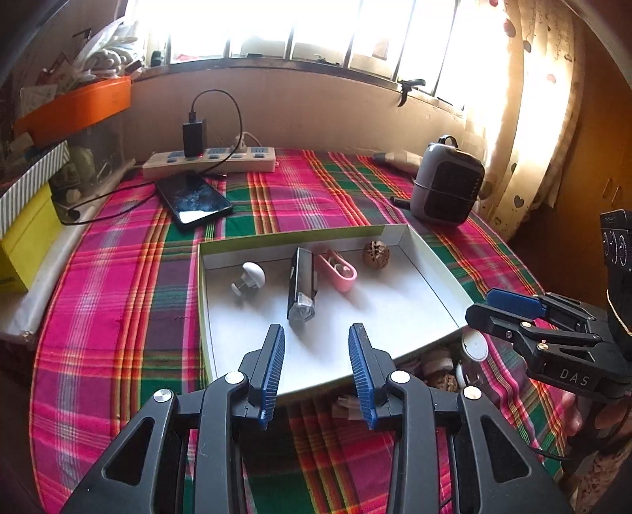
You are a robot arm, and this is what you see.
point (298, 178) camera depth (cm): 40.4
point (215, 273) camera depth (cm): 22.3
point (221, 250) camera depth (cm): 21.5
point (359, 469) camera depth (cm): 12.4
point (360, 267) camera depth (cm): 26.4
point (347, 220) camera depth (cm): 33.0
